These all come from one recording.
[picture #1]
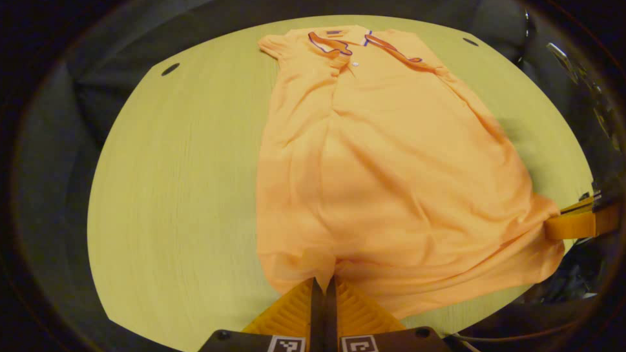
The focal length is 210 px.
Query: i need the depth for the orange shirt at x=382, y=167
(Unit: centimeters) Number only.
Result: 17.6
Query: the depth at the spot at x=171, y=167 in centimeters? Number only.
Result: 21.5
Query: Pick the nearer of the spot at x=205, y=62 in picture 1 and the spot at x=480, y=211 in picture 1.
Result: spot at x=480, y=211 in picture 1
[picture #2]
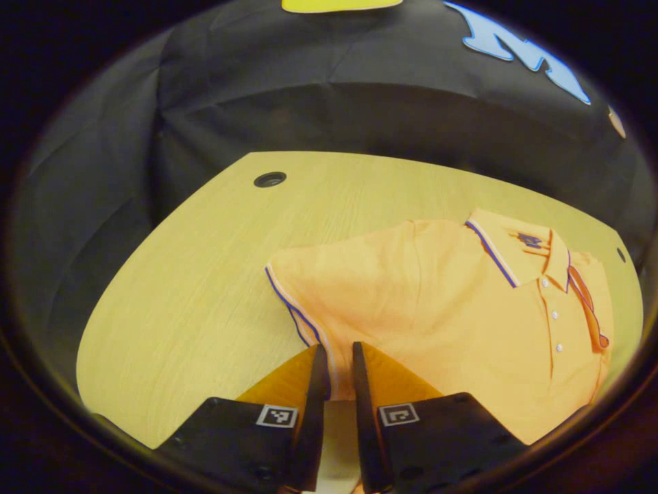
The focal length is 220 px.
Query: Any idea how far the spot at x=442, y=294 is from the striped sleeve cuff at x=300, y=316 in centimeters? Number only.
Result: 12.1
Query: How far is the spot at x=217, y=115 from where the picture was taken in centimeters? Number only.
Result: 42.0
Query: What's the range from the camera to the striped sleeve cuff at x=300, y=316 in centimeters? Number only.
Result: 15.8
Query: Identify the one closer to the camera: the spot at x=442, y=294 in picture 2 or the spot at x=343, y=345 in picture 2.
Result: spot at x=343, y=345 in picture 2
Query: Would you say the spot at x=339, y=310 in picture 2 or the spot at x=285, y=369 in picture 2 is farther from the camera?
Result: spot at x=339, y=310 in picture 2
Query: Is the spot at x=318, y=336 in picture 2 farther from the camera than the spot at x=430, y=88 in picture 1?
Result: No
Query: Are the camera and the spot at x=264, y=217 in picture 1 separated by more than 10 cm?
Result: Yes
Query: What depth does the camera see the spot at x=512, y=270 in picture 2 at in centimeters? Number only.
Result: 17.7
